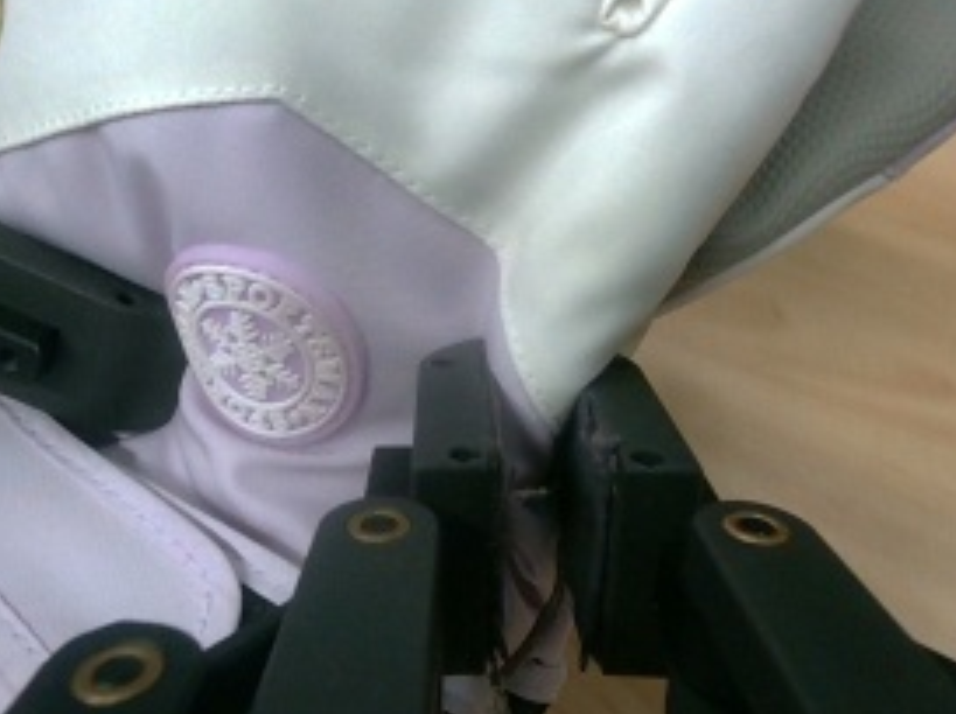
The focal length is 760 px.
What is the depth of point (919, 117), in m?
0.087
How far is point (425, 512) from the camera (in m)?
0.071
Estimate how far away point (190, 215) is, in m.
0.091
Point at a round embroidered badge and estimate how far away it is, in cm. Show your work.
Pixel: (271, 341)
Edges: (239, 248), (304, 441)
Size in the image = sqrt((304 - 239)**2 + (441 - 248)**2) = 204 px
Real size ~ 2.7 cm
Depth = focal length * real size / size in the image = 760 * 2.7 / 204 = 10.1 cm
